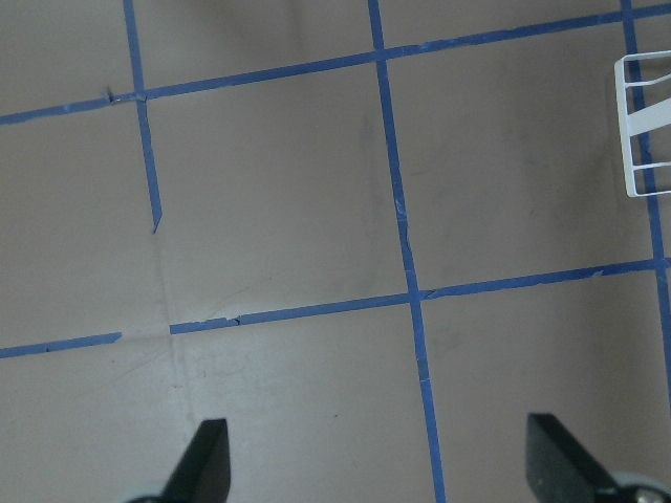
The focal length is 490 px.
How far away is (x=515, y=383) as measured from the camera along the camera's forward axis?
1.577 ft

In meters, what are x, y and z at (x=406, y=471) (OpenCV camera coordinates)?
(0.069, 0.221, 0.491)

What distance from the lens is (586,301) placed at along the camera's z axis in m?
0.47

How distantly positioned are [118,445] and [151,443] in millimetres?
35

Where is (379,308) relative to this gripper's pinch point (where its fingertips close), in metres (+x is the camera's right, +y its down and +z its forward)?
(0.029, -0.001, 0.325)

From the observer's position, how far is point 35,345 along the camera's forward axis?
1.664ft

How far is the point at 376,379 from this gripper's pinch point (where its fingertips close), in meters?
0.34

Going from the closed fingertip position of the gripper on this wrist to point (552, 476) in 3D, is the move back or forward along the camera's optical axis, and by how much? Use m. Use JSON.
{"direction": "back", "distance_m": 0.033}

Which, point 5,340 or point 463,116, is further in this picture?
point 5,340

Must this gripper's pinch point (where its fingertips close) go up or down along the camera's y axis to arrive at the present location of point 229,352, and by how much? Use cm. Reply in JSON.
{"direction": "down", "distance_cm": 4.5}

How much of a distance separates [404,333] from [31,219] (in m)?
0.40

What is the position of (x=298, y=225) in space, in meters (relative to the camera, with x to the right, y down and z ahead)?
(-0.039, -0.026, 0.487)

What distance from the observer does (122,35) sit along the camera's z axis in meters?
0.49

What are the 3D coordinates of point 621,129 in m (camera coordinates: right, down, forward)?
(0.268, -0.116, 0.460)

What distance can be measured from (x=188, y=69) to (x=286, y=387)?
334mm

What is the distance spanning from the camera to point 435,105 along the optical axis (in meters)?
0.47

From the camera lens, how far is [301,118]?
0.48m

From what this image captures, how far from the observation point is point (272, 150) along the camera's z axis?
485 millimetres

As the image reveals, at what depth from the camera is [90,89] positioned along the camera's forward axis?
0.49 metres

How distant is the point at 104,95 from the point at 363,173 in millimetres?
274

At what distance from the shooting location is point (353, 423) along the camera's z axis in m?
0.49

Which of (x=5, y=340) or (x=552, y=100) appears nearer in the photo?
(x=552, y=100)

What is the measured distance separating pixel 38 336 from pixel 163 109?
0.27 meters

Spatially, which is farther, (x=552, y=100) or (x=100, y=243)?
(x=100, y=243)

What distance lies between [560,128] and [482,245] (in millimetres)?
134
